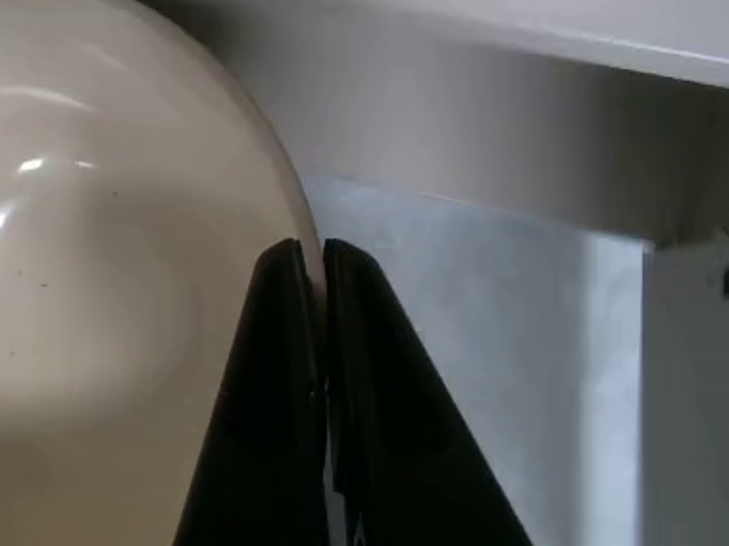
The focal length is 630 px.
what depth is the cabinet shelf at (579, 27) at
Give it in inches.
9.0
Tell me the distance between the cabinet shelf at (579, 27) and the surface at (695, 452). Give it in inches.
13.6
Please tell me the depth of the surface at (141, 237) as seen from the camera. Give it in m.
0.180
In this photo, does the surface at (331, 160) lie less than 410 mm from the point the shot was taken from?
Nope
